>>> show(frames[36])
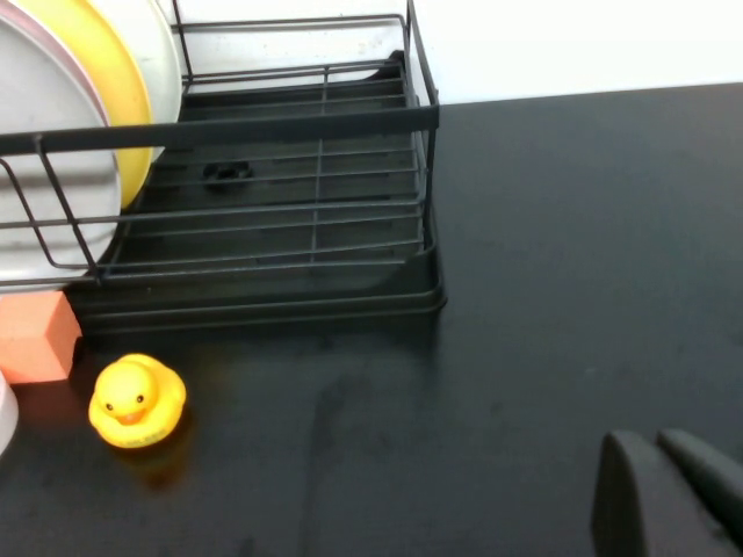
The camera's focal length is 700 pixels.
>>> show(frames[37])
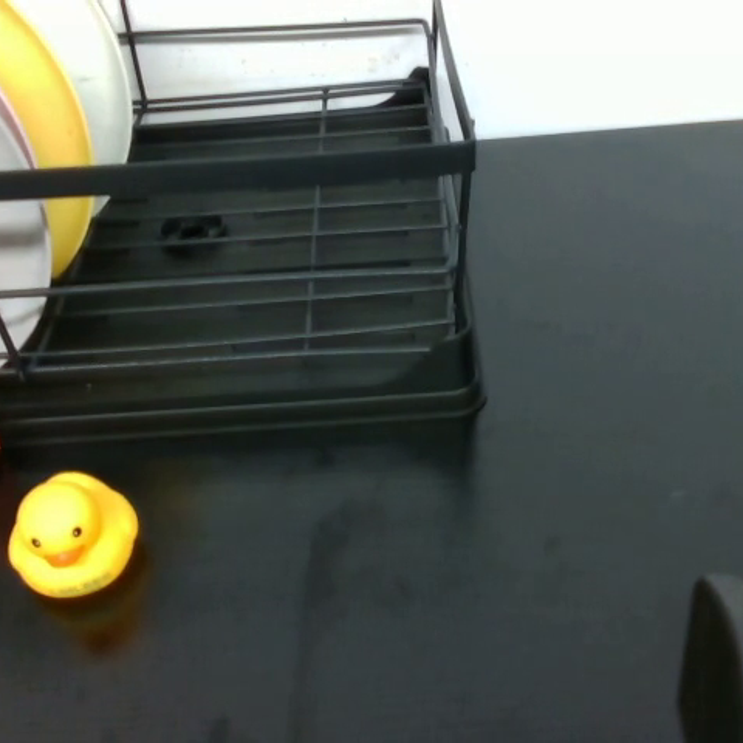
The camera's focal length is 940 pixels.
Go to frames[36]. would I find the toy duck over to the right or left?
left
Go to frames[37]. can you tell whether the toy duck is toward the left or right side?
left
